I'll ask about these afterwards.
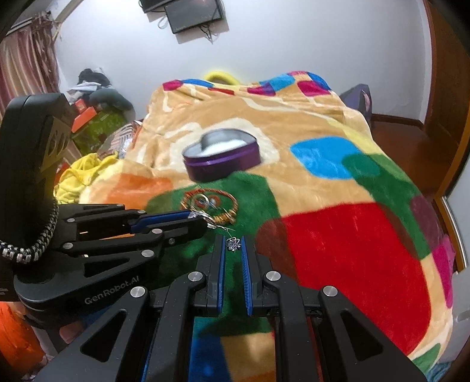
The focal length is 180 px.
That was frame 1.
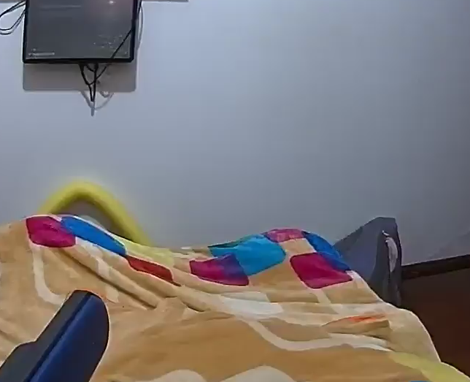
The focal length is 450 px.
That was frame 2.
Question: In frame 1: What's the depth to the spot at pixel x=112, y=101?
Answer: 1294 millimetres

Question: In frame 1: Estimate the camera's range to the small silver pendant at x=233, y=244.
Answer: 147 millimetres

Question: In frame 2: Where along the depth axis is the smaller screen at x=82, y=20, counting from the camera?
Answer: 1362 millimetres

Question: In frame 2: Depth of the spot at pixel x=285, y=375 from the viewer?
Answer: 528 millimetres

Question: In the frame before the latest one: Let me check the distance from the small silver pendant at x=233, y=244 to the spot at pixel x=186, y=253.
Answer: 46 millimetres

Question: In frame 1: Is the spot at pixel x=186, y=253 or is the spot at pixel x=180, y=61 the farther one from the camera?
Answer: the spot at pixel x=180, y=61

